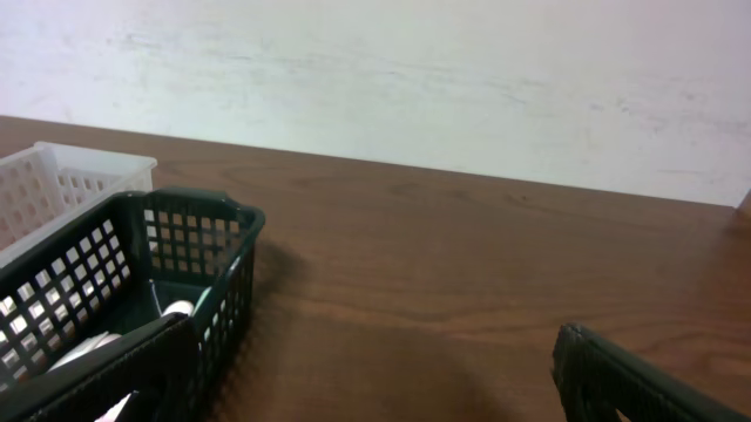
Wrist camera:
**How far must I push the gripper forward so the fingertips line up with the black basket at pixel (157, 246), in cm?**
20.7 cm more.

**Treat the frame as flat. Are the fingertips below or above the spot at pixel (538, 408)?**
The fingertips appear above the spot at pixel (538, 408) in the frame.

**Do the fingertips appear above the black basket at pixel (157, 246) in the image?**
No.

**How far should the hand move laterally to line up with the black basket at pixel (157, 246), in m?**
That's 0.184 m to the left.

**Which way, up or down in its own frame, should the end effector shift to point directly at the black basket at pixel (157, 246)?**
You'd move down.

